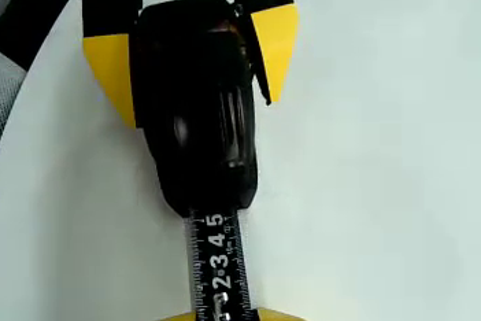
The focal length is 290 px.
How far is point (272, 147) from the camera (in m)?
0.166
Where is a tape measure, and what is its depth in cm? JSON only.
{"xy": [221, 298], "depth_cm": 11.1}
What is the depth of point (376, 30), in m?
0.219
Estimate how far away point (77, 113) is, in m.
0.193
